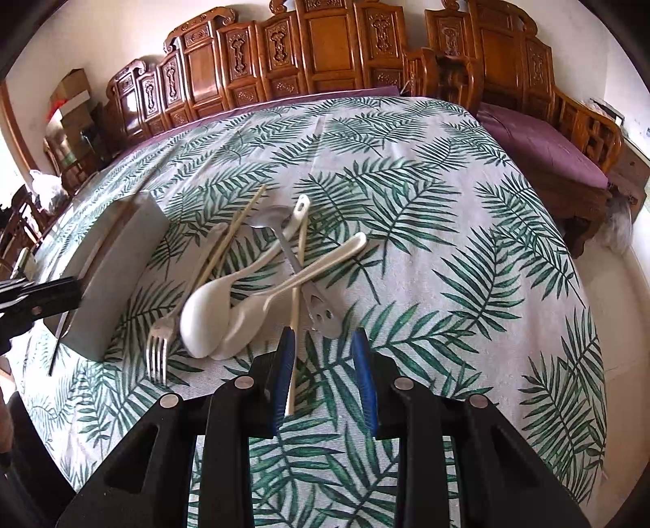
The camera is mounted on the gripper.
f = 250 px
[request] Range to the metal spoon at column 313, row 293?
[reply] Close to 18.6 centimeters.
[request] What's the depth to the metal fork at column 159, row 353?
[reply] It's about 15.9 centimeters away.
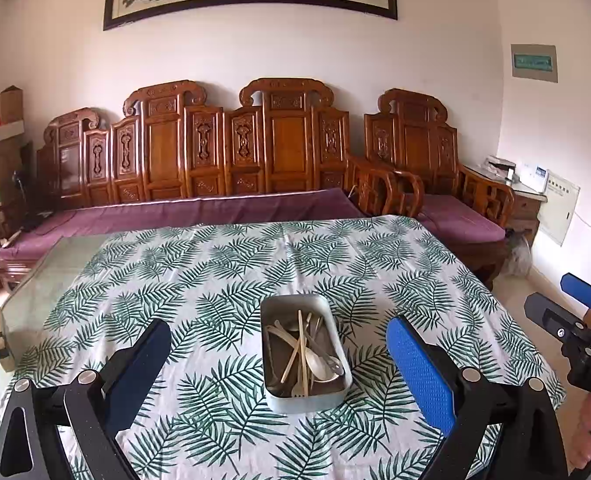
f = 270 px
[request] Range to the point at column 390, row 191?
[reply] Close to 97.5 centimeters.
[request] What's the depth to the steel spoon at column 318, row 364?
[reply] It's about 37.8 centimeters away.
